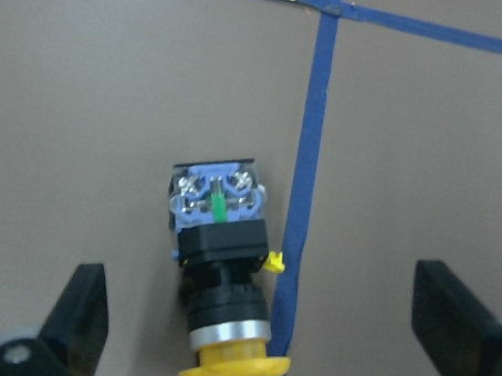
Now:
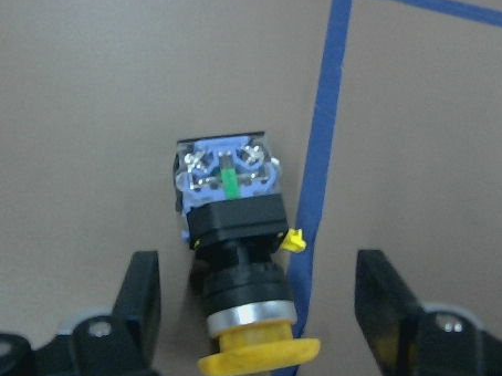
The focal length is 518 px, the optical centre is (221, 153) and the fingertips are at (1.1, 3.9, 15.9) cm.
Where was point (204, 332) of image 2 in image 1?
[186, 346]
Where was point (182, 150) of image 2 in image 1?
[177, 174]
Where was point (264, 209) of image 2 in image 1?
[248, 234]
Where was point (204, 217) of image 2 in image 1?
[192, 238]
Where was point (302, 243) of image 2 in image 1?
[281, 266]
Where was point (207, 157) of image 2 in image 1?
[199, 181]
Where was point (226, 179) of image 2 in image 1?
[215, 203]
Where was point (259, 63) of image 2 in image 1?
[249, 89]
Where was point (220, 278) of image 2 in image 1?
[203, 296]
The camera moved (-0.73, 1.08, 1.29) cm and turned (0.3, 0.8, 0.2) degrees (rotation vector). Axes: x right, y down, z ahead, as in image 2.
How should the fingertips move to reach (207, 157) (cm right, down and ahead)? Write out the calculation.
In image 1: (199, 181)
Lens distortion: small
With the camera's turn undone = (199, 181) rotated by (-0.3, -0.8, -0.2) degrees = (192, 184)
Parallax in y = 184 - 157 = 27 px
Pixels from centre = 184 - 153 = 31 px
Depth = (focal length · move down - pixels from centre · move ahead) / parallax = (518 · 1.08 - 31 · 1.29) / 27 = (559.44 - 39.99) / 27 = 519.45 / 27 = 19.2 cm
Right of the camera = (x - centre x) · depth / focal length = (207 - 221) · 19.2 / 518 = -0.5 cm
Down from the camera = (y - centre y) · depth / focal length = (157 - 153) · 19.2 / 518 = 0.1 cm
From the fingertips = (right, down, depth) - fingertips = (-0.5, 0.1, 19.2) - (1.1, 3.9, 15.9) = (-1.6, -3.8, 3.3) cm
Would the fingertips close on that exact spot? no
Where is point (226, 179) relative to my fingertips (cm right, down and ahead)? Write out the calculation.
In image 1: (215, 203)
Lens distortion: small
With the camera's turn undone = (215, 203) rotated by (-0.3, -0.8, -0.2) degrees = (208, 206)
Parallax in y = 206 - 179 = 27 px
Pixels from centre = 206 - 153 = 53 px
Depth = (focal length · move down - pixels from centre · move ahead) / parallax = (518 · 1.08 - 53 · 1.29) / 27 = (559.44 - 68.37) / 27 = 491.07 / 27 = 18.2 cm
Right of the camera = (x - centre x) · depth / focal length = (226 - 221) · 18.2 / 518 = 0.2 cm
Down from the camera = (y - centre y) · depth / focal length = (179 - 153) · 18.2 / 518 = 0.9 cm
From the fingertips = (right, down, depth) - fingertips = (0.2, 0.9, 18.2) - (1.1, 3.9, 15.9) = (-0.9, -3.0, 2.3) cm
Would the fingertips close on that exact spot? no
